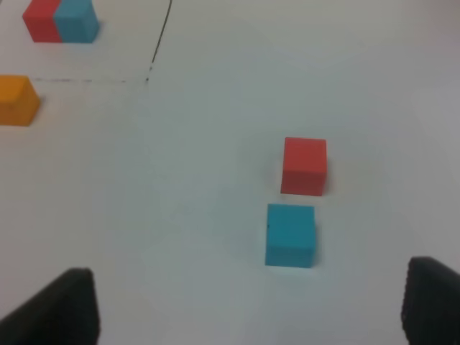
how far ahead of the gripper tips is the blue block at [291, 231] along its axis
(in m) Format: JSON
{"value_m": 0.206}
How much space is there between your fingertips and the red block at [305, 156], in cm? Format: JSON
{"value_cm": 28.2}
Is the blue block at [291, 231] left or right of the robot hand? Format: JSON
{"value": "right"}
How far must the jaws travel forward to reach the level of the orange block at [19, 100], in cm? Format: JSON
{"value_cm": 36.4}
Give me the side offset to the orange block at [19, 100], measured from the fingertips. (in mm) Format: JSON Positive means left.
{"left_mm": 226}
